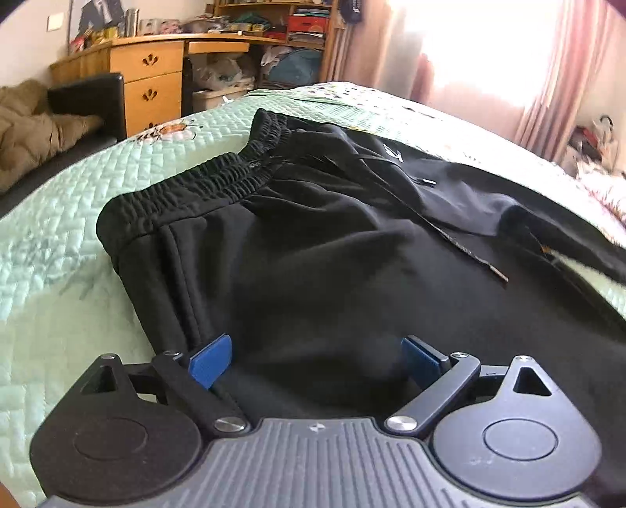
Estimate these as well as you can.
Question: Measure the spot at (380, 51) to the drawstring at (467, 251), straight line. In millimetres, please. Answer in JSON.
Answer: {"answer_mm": 2167}

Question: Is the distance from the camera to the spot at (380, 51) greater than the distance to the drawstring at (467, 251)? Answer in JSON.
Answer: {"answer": true}

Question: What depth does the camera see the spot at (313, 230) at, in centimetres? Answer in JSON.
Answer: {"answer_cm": 21.7}

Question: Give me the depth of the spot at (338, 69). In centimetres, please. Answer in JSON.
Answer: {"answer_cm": 180.4}

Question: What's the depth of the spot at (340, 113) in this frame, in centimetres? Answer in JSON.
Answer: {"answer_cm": 65.2}

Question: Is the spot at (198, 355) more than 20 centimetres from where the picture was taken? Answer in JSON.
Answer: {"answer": false}

